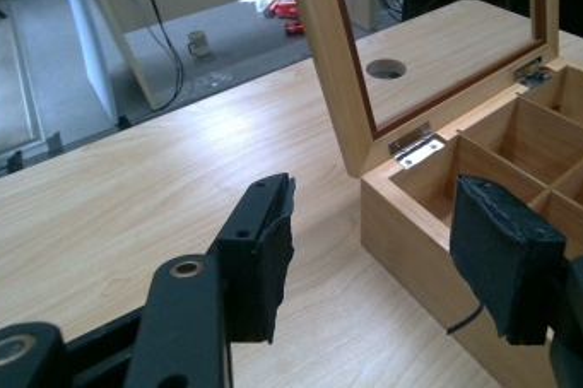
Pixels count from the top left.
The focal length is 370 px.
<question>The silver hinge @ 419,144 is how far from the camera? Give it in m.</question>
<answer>0.250</answer>
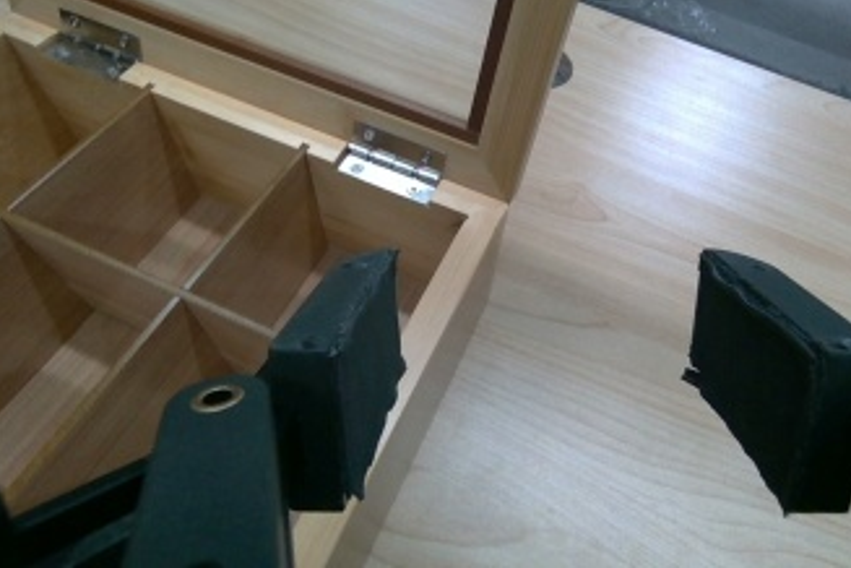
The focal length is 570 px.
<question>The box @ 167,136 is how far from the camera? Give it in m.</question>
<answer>0.238</answer>
